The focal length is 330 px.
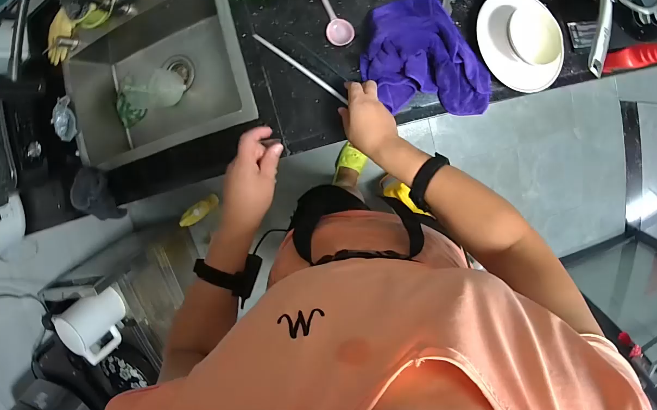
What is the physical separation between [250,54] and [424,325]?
56.7 cm

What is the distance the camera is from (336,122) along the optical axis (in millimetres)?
612

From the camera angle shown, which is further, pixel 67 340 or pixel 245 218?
pixel 67 340

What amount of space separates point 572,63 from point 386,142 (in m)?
0.51

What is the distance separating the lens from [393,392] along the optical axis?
0.580 ft

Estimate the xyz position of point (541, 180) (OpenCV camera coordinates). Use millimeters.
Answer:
(1070, -100, 1418)

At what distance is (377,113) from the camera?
47.6 centimetres

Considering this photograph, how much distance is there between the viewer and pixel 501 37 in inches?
20.16

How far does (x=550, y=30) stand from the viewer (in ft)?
1.57

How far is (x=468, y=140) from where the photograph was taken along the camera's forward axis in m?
1.43

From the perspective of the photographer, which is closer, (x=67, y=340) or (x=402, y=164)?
(x=402, y=164)

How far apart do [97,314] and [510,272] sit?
45.70 inches

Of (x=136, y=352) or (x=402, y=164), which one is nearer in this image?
(x=402, y=164)

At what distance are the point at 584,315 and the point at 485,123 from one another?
131.4 centimetres

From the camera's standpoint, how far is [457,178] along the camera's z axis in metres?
0.40

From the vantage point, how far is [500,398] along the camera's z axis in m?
0.16

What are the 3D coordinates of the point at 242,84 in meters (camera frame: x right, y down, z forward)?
(-0.168, -0.234, 0.605)

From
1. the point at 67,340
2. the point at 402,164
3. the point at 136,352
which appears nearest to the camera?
the point at 402,164

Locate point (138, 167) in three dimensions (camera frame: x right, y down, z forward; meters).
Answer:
(-0.642, -0.115, 0.992)

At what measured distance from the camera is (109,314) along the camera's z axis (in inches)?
35.66

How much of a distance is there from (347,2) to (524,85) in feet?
1.23

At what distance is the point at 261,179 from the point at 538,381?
40.1 centimetres

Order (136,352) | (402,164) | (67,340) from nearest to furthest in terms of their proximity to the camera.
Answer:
(402,164)
(67,340)
(136,352)
